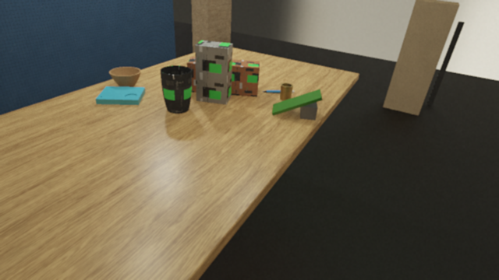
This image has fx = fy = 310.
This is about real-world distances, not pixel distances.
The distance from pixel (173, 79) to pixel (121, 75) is 0.372 metres.
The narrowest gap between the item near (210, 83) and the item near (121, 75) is 0.234 metres.
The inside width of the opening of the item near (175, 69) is 0.092 metres.
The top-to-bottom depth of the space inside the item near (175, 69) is 0.126 metres.
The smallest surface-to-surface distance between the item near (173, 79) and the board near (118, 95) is 0.093 metres.
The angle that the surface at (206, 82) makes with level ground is 90 degrees.
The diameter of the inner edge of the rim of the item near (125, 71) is 0.101 metres.
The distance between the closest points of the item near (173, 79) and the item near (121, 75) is 0.189 metres.
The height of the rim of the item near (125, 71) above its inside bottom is 0.053 metres.
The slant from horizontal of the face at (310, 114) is 90 degrees.
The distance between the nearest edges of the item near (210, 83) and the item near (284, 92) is 0.180 metres.
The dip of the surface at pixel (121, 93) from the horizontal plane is 1 degree.
